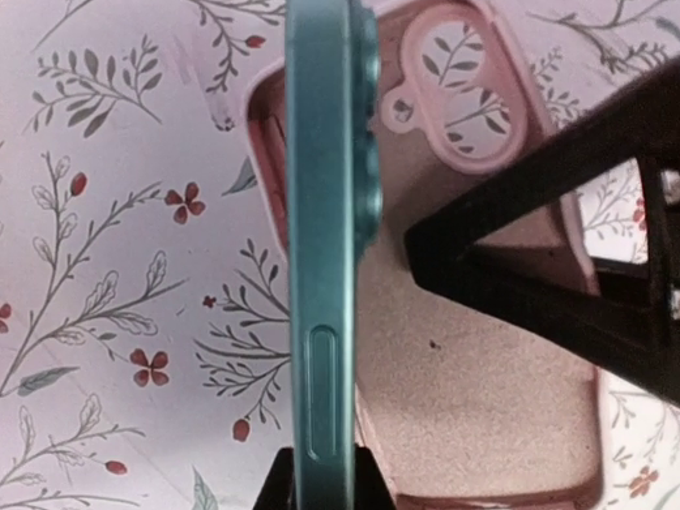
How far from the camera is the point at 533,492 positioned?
0.396 feet

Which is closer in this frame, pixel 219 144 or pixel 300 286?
pixel 300 286

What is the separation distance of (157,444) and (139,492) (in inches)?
0.90

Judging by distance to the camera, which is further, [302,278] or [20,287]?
[20,287]

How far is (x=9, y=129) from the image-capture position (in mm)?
124

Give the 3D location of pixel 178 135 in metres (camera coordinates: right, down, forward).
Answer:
(-0.051, -0.038, 0.131)

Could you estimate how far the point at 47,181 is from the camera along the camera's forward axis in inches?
4.97

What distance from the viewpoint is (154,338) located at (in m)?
0.132

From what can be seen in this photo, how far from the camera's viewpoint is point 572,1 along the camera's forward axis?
0.478 feet

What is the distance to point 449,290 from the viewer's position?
0.107m

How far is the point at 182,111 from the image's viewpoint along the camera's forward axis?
5.16 inches

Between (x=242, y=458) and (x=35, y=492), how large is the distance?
8.8 centimetres

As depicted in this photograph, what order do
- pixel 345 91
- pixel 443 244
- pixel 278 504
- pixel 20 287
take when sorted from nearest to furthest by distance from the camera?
pixel 345 91
pixel 278 504
pixel 443 244
pixel 20 287

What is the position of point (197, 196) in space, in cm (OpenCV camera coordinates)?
(-4.4, -1.8, 13.2)

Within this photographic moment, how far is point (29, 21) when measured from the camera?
0.123 metres

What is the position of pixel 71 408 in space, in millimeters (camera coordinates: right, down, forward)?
(-93, 54, 129)

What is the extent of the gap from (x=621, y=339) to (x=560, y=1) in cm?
14.1

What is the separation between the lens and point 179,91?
13.1cm

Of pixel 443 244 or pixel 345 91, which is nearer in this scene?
pixel 345 91

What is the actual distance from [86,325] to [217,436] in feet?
0.186

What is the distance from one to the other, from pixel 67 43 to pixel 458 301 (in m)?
0.154

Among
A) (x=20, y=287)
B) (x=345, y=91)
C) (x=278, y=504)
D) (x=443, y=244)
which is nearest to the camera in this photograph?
(x=345, y=91)

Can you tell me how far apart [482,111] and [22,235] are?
164mm
